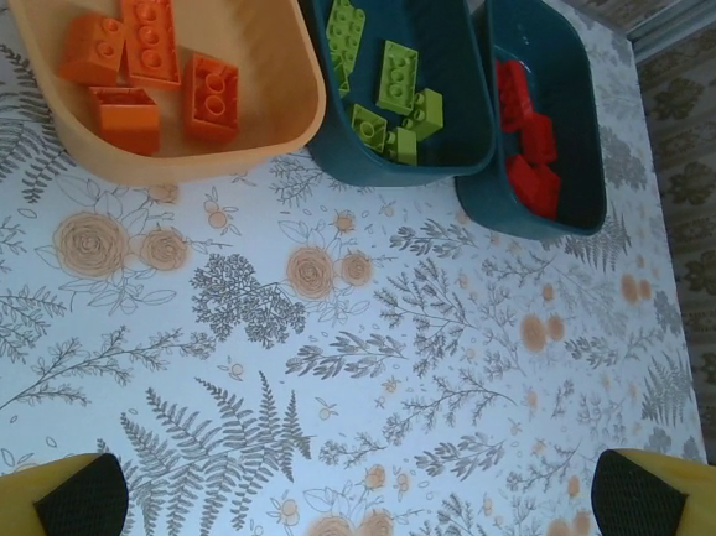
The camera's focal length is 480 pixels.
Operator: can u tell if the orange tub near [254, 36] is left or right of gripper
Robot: left
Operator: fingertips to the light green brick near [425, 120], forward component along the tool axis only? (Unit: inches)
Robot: 14.4
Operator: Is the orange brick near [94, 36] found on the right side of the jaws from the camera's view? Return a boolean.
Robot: False
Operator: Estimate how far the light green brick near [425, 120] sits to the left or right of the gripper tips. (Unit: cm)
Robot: 6.2 to the right
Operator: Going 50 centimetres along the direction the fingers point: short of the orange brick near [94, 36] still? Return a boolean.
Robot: False
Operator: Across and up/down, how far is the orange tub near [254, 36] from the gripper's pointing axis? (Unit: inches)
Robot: 2.8 to the left, 3.6 up
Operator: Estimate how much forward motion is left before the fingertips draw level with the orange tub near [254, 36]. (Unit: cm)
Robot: 31.8
